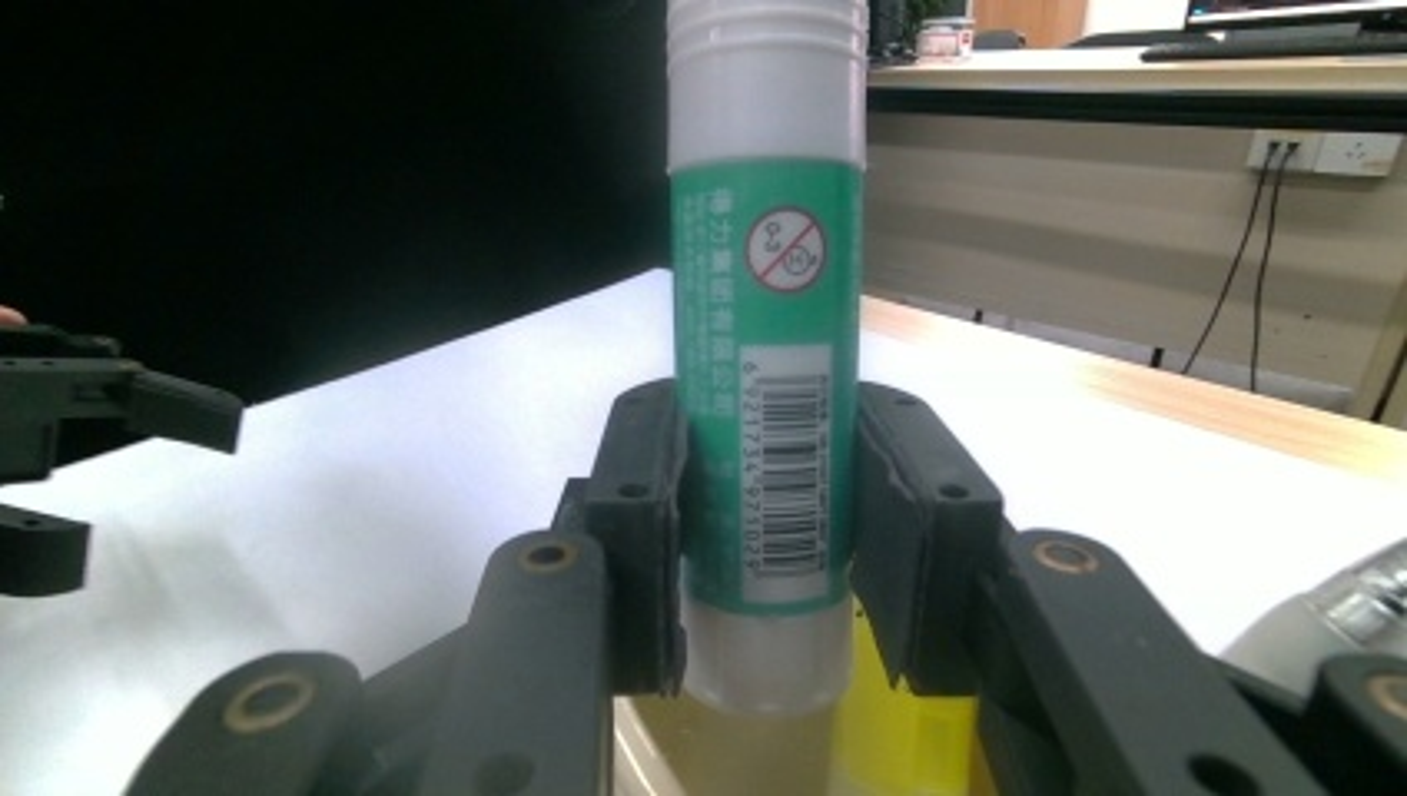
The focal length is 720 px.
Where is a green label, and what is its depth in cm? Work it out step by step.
Location: (764, 210)
Edge pixels: (768, 160), (768, 611)
Apparent size = 611 - 160 = 451 px
Actual size: about 5.6 cm
Depth = focal length * actual size / apparent size = 720 * 5.6 / 451 = 8.9 cm
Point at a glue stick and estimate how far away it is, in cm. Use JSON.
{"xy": [764, 54], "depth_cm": 8.1}
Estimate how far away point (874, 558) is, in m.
0.087
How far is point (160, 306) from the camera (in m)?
0.619
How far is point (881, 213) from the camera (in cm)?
166.6
